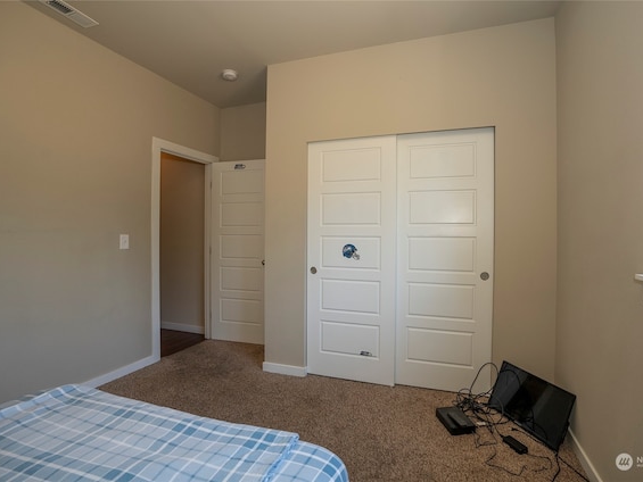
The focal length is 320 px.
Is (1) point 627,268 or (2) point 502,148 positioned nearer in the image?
(1) point 627,268

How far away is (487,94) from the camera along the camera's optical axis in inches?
90.6

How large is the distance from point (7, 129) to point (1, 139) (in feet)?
0.26

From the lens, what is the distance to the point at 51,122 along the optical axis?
7.82 feet

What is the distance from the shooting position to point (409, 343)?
2.57 m

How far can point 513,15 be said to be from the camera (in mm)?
2156

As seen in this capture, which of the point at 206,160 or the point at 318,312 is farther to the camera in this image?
the point at 206,160

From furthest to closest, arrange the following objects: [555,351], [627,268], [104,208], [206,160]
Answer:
1. [206,160]
2. [104,208]
3. [555,351]
4. [627,268]

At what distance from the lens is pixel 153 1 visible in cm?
217

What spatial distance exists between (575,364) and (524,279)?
0.64 metres

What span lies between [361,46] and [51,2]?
216 cm

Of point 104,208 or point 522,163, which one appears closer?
point 522,163

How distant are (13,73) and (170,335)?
116 inches

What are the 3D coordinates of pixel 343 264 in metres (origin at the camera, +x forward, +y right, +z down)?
(2.74, 0.20, 0.20)

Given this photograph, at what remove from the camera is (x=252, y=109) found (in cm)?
380

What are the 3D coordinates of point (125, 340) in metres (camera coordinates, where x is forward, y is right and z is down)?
(2.92, -1.75, 0.89)

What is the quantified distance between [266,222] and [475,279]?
1.83 meters

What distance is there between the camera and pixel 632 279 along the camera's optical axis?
125cm

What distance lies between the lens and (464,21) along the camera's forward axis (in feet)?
7.36

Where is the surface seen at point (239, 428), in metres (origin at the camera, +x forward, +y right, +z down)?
(1.03, -0.26, 0.60)

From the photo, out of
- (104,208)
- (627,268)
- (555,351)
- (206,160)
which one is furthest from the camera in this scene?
(206,160)

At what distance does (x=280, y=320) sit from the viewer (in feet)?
9.51

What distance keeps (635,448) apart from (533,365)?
3.51 feet
